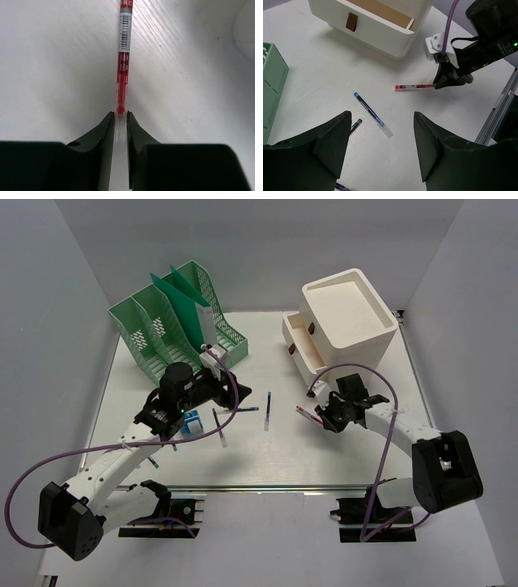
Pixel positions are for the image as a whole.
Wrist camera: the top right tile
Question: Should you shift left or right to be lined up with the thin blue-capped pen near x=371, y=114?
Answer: left

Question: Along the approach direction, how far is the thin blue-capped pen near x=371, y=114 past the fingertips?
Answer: about 13.2 cm

